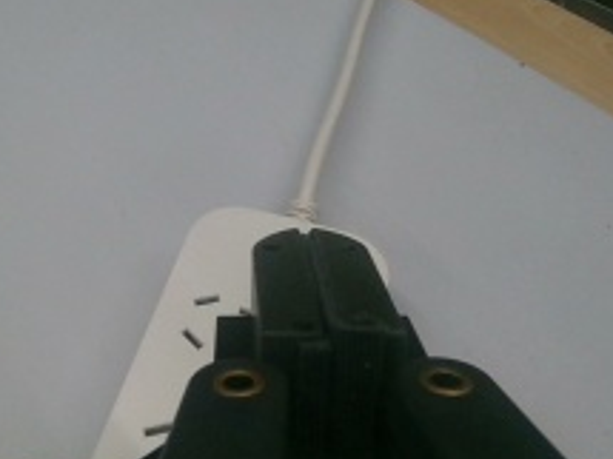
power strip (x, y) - (186,340)
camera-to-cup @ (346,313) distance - Cup not visible
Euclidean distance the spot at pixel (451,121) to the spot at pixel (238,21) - 12.2 centimetres
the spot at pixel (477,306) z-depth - 23.6 centimetres
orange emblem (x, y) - Orange emblem not found
